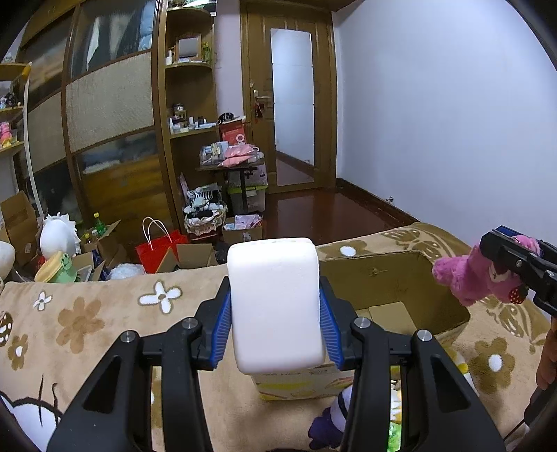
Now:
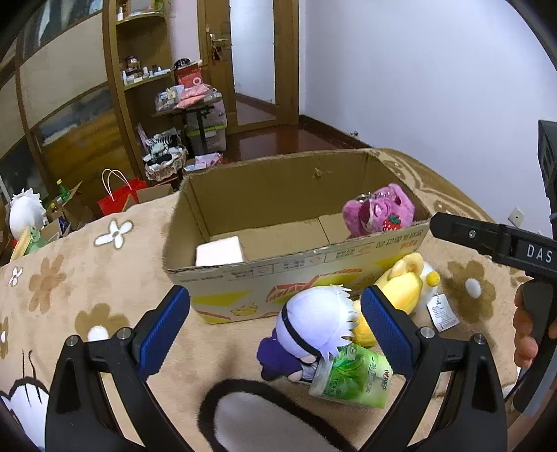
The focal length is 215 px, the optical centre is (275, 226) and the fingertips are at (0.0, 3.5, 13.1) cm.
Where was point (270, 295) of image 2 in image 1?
[330, 384]
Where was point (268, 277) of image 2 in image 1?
[335, 372]
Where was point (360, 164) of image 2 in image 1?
[410, 262]
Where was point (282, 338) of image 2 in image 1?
[337, 420]
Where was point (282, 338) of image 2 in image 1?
[336, 420]
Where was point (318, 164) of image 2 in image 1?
[374, 262]
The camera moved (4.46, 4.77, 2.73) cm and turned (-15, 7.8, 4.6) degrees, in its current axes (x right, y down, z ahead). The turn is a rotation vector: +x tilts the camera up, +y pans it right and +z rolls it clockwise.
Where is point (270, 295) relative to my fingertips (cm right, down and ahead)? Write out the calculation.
Match in image 1: (330, 384)
Lens distortion: too large to triangulate
Depth ~ 18.6 cm
Right of the camera = (x - centre x) * depth / focal length = (270 - 275) * 18.6 / 215 = -0.4 cm
Down from the camera = (y - centre y) * depth / focal length = (295 - 226) * 18.6 / 215 = 6.0 cm
From the fingertips = (right, down, depth) - fingertips = (-0.4, 6.0, 18.6) - (0.0, 3.5, 13.1) = (-0.4, 2.5, 5.5) cm
Between the fingers? no
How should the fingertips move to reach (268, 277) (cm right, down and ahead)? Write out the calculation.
Match in image 1: (335, 372)
Lens distortion: too large to triangulate
Depth ~ 16.3 cm
Right of the camera = (x - centre x) * depth / focal length = (268 - 275) * 16.3 / 215 = -0.5 cm
Down from the camera = (y - centre y) * depth / focal length = (277 - 226) * 16.3 / 215 = 3.9 cm
From the fingertips = (right, down, depth) - fingertips = (-0.5, 3.9, 16.3) - (0.0, 3.5, 13.1) = (-0.5, 0.4, 3.2) cm
Between the fingers? no
